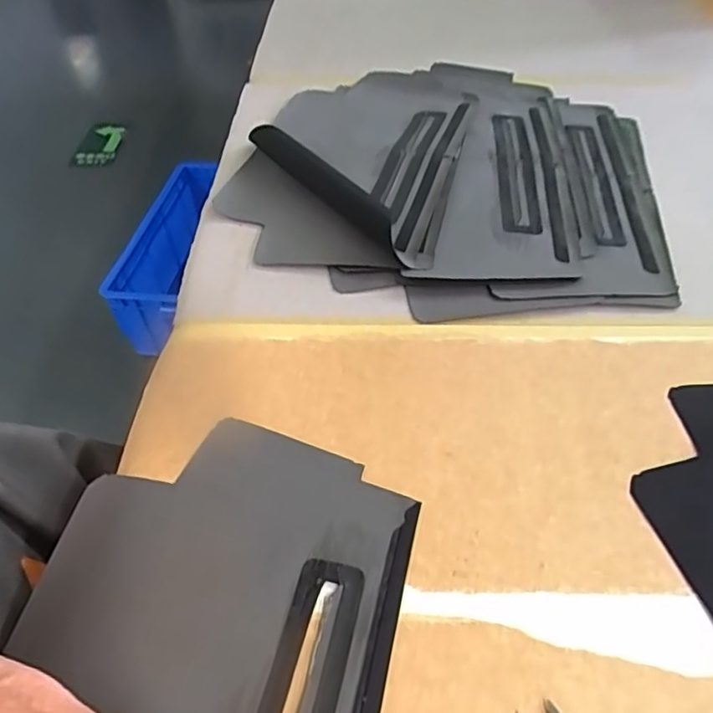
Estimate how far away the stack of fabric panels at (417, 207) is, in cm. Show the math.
Opposite edges: (212, 207), (648, 181)
Real size ≈ 35.0 cm
Size in the image = √((648 − 212)² + (207 − 181)²) = 437 px
Focal length ≈ 590 px
Distance from the camera = focal length × real size / size in the image = 590 × 35.0 / 437 = 47.3 cm
